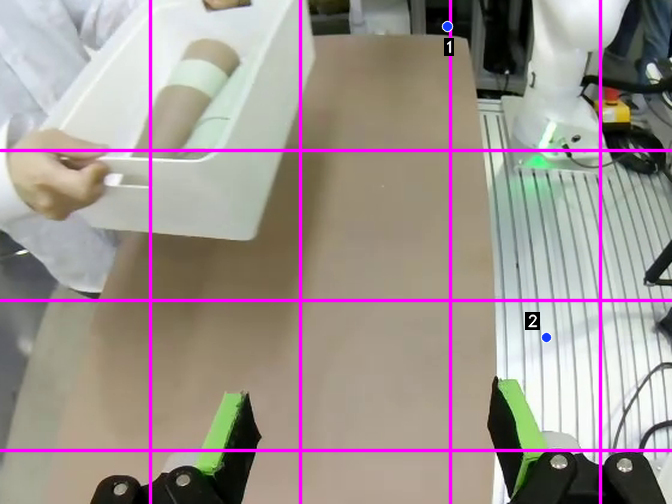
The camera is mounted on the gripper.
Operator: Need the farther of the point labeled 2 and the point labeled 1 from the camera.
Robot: The point labeled 1 sits farther back.
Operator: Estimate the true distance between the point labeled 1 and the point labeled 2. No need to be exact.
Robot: It comes to 2.13 meters.
